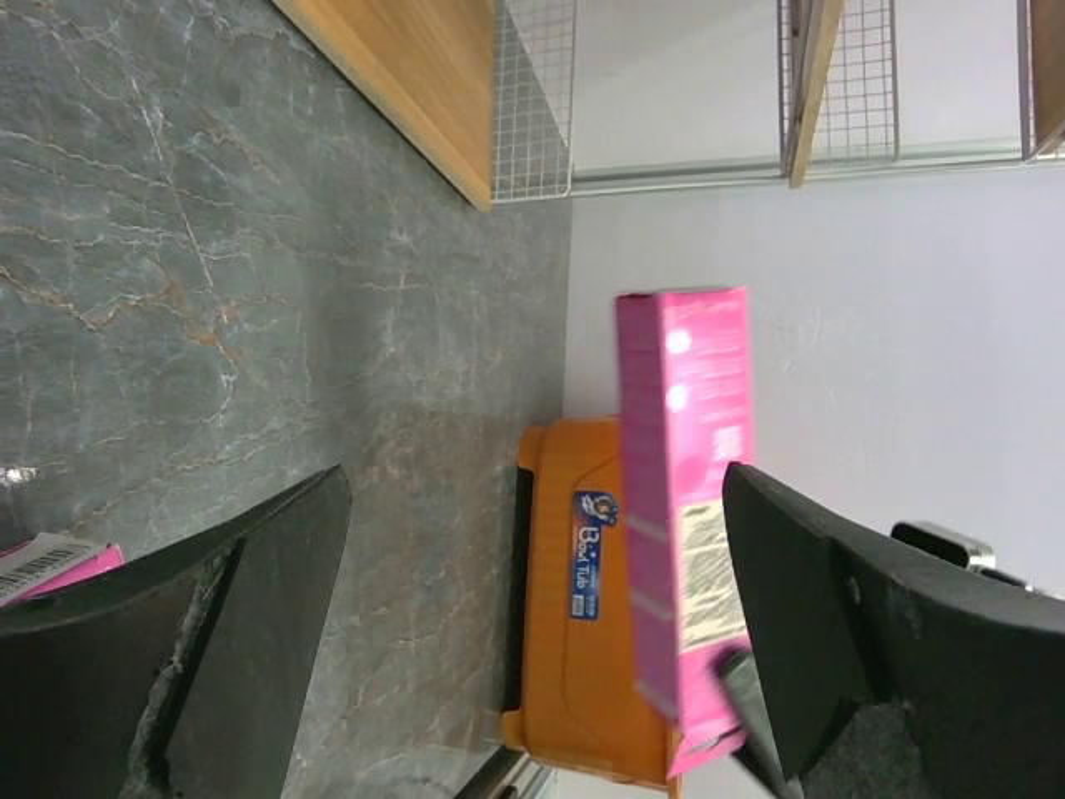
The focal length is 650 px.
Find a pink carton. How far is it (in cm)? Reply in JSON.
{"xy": [683, 340], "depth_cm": 21.9}
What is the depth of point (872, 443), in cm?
80.8
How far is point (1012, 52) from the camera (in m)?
0.648
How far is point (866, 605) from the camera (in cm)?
8.4
